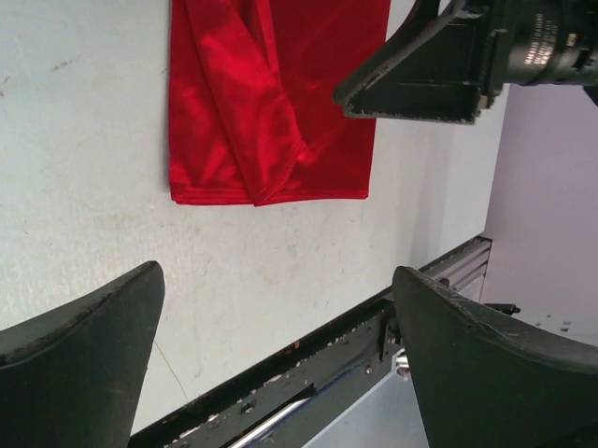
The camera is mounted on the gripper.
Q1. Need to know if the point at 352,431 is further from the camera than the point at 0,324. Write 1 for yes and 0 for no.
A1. 1

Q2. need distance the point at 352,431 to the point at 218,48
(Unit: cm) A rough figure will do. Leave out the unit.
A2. 52

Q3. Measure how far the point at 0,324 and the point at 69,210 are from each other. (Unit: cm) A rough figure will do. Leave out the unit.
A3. 7

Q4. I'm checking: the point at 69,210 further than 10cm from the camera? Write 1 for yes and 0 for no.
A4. 1

